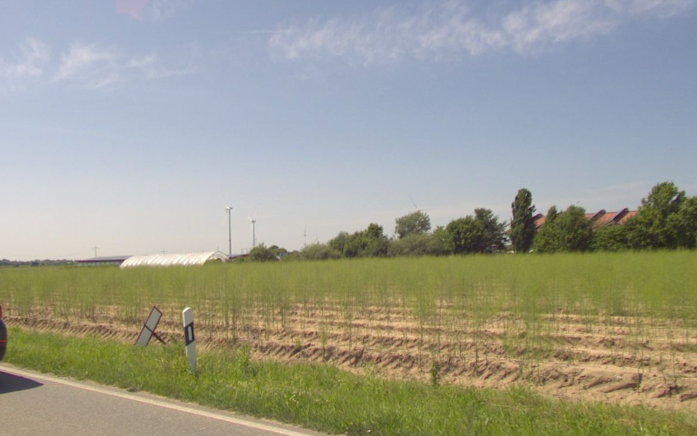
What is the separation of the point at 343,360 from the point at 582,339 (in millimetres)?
4830

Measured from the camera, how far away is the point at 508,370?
889 centimetres

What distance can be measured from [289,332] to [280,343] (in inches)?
94.7

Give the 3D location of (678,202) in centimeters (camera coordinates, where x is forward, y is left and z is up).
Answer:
(8258, -4174, 171)

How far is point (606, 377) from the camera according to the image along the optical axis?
8.12 meters

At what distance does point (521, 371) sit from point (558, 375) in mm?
510

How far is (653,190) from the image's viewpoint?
83340 millimetres

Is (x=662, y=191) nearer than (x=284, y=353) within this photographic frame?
No

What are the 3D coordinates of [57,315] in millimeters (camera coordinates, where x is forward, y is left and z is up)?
(6570, 3295, -1068)

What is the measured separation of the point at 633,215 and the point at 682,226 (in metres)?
6.29

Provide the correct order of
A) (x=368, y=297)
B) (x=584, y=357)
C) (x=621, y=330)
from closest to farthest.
1. (x=584, y=357)
2. (x=621, y=330)
3. (x=368, y=297)

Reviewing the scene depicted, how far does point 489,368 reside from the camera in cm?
908

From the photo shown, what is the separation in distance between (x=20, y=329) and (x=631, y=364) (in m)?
8.80

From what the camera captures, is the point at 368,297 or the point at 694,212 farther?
the point at 694,212

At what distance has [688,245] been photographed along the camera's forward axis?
80.1m

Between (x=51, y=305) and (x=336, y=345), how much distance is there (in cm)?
768

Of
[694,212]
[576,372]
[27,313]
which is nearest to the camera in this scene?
[27,313]

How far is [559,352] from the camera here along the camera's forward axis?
1058 cm

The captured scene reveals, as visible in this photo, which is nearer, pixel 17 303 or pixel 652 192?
pixel 17 303

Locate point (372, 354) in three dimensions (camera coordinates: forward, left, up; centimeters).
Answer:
(1036, -39, -227)

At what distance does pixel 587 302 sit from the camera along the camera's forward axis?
14.3m

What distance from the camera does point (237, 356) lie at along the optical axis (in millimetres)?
10047

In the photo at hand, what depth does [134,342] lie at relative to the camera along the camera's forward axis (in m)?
12.5
